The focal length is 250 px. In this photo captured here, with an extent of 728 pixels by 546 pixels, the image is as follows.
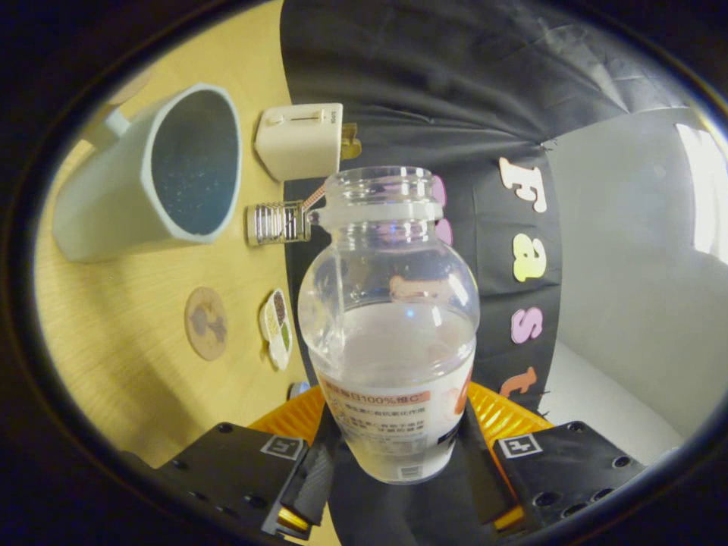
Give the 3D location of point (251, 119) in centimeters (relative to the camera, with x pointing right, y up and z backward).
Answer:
(-21.0, 30.2, -31.5)

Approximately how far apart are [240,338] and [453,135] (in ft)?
3.966

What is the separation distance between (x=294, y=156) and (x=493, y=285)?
3.145ft

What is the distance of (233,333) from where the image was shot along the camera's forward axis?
0.888 ft

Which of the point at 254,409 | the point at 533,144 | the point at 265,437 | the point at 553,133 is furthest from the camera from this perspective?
the point at 533,144

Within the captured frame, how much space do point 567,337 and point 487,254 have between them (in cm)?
110.8

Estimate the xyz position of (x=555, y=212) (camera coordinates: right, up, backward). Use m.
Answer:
(1.126, 0.441, -1.130)

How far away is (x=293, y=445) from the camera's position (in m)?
0.063

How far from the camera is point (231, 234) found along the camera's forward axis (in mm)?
302

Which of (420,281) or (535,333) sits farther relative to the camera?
(535,333)

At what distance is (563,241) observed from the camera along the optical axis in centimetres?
121.5

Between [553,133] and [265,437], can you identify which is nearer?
[265,437]

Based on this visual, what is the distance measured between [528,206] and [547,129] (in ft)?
1.941

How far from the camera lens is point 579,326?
1.172 meters

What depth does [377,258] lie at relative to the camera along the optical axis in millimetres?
75

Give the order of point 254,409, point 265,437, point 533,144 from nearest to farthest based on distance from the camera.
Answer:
1. point 265,437
2. point 254,409
3. point 533,144

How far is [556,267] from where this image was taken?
113.1 cm

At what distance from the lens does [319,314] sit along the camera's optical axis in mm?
78

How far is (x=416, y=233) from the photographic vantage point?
0.248ft

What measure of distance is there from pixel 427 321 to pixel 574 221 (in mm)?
1690

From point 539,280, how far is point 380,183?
1363mm

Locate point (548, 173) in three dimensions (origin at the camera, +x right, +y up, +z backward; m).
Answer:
(1.112, 0.748, -1.117)

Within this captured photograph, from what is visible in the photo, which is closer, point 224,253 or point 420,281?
point 420,281
